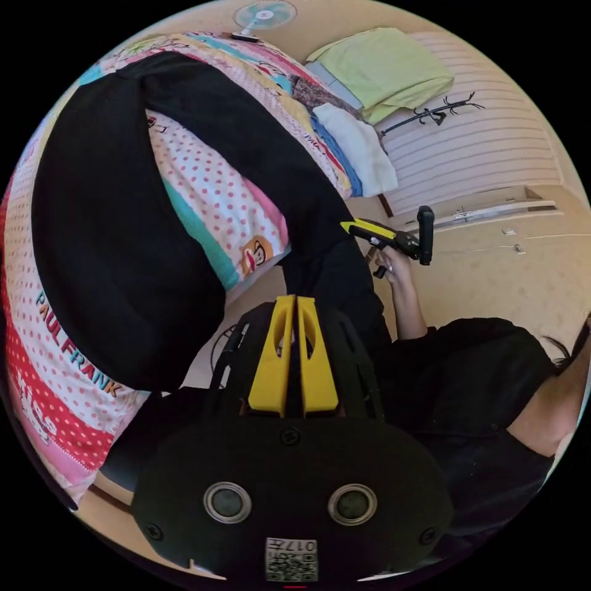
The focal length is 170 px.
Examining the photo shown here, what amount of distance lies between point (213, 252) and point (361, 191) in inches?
18.82

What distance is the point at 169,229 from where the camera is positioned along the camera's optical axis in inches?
5.22

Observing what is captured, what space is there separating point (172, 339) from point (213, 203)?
0.161 metres

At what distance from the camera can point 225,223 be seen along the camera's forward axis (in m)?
0.183

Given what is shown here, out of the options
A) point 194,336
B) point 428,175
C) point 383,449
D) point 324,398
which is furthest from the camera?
point 428,175

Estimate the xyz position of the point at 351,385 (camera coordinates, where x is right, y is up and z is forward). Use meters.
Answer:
(0.023, -0.036, 0.068)

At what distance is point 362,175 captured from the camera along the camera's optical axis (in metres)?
0.407

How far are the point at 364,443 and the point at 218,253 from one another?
0.669ft

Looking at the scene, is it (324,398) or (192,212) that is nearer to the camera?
(324,398)

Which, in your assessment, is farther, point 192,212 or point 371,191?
point 371,191

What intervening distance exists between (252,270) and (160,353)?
0.491 feet

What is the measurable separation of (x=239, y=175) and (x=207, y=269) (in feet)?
0.453

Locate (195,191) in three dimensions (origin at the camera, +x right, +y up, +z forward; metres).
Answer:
(-0.123, 0.132, 0.160)

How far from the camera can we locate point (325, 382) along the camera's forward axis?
0.069 meters

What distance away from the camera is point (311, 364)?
76mm

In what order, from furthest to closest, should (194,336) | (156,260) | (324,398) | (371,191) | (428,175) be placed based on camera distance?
(428,175)
(371,191)
(194,336)
(156,260)
(324,398)

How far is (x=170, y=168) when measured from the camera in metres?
0.138

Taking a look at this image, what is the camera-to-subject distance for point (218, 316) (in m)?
0.204

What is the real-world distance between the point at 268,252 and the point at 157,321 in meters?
0.163

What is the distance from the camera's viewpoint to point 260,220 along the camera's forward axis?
0.212 metres

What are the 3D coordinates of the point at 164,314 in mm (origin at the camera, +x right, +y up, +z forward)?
(-131, -13, 139)

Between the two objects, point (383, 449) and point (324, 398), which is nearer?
point (383, 449)

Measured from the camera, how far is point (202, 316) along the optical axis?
0.180 m
